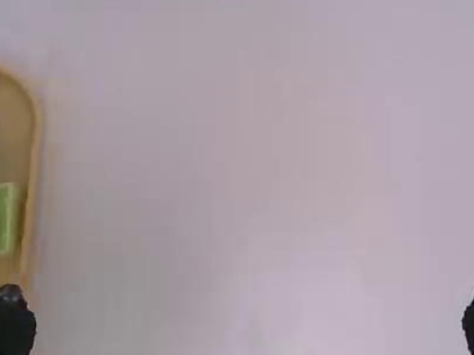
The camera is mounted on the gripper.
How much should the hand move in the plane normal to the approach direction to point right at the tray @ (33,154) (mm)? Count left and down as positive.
[111, 35]
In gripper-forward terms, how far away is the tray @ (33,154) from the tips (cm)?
14
